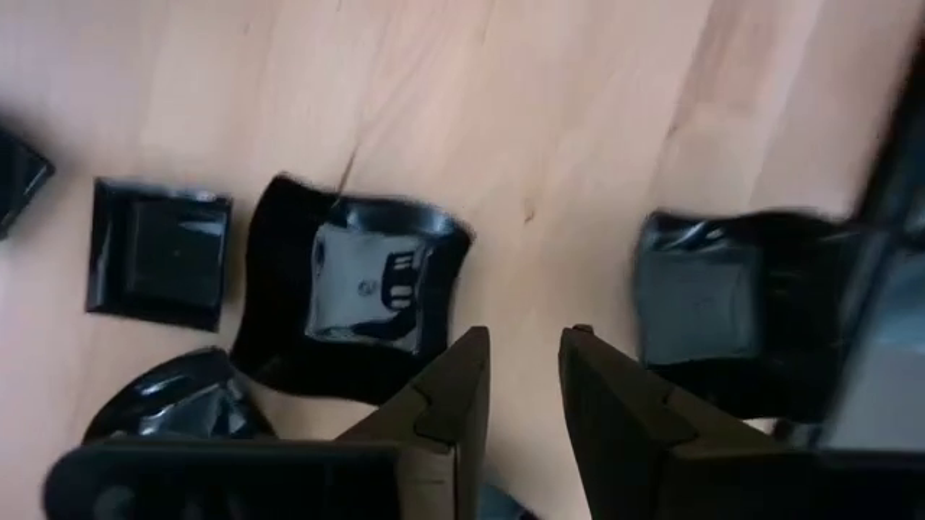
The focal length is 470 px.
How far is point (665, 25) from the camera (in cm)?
21.8
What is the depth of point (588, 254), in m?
0.23
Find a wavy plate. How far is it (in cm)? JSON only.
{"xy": [354, 295], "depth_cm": 21.7}
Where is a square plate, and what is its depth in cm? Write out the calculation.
Pixel: (161, 252)
Edges: (148, 321), (165, 186)
Span in pixels = √((165 - 148)² + (321 - 186)²) = 136 px
Actual span ≈ 6.3 cm
Depth = focal length · actual span / span in pixels = 470 · 6.3 / 136 = 21.8 cm
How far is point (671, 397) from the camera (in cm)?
7.0
